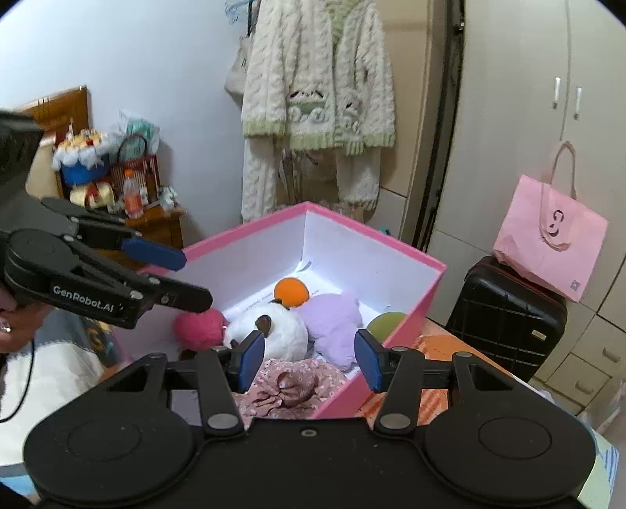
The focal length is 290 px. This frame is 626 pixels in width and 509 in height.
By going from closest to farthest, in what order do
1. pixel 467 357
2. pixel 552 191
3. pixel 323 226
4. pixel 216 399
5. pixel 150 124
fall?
pixel 216 399
pixel 467 357
pixel 323 226
pixel 552 191
pixel 150 124

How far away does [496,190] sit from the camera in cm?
75.9

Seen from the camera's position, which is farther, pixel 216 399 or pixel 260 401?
pixel 260 401

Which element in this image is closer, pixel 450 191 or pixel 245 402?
pixel 245 402

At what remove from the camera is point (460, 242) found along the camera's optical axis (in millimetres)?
921

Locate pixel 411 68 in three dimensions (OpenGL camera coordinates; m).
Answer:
(0.386, 0.762, -0.846)

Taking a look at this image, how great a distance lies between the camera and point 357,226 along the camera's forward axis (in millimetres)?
347

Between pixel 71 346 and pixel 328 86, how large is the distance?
1.045 m

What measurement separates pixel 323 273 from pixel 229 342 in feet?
0.632

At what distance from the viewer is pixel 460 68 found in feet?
2.191

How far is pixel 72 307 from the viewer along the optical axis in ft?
0.343

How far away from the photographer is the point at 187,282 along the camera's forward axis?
11.49 inches

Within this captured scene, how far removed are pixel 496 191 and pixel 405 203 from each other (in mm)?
426

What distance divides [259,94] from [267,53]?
0.425 ft

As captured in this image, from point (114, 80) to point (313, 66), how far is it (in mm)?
853

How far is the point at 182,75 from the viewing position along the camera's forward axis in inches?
39.52

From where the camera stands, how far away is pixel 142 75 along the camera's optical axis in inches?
34.87

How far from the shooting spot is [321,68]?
731 mm

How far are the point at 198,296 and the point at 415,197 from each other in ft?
3.717

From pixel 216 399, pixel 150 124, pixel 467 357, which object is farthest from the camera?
pixel 150 124

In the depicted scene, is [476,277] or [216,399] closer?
[216,399]

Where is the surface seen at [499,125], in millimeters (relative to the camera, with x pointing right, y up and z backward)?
(581, 447, -663)

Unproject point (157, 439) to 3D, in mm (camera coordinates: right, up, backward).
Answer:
(-30, -34, -46)
